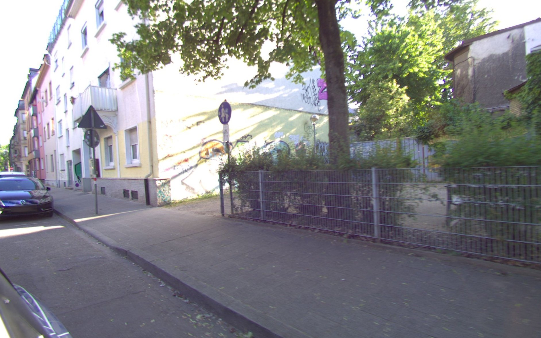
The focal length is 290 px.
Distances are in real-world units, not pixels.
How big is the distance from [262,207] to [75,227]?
552cm

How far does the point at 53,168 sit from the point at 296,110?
2574 centimetres

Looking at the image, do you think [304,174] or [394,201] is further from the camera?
[304,174]

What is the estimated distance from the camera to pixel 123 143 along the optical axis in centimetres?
1244

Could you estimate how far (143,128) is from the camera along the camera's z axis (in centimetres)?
1065

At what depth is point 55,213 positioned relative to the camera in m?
10.8

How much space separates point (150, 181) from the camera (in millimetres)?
9936

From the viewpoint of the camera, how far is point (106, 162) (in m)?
14.9

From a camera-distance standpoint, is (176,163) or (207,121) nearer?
(176,163)

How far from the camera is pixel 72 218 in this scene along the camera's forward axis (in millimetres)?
8605

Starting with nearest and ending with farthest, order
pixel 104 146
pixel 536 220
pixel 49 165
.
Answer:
pixel 536 220
pixel 104 146
pixel 49 165

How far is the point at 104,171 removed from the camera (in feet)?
48.7

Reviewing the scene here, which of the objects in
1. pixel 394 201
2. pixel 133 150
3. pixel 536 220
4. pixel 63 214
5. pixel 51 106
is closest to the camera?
pixel 536 220

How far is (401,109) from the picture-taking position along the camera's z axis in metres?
22.0

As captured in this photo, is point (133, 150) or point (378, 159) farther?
point (133, 150)

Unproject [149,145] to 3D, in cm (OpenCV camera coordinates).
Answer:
(-434, -81, 1017)

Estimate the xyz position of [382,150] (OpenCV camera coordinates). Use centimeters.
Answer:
(172, -28, 441)

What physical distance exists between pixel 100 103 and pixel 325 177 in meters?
11.5

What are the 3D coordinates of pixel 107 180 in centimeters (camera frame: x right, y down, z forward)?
(-804, 56, 1398)

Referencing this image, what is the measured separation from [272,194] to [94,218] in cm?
566

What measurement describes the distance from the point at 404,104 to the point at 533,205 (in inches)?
651

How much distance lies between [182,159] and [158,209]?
2089 mm

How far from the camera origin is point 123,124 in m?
12.3
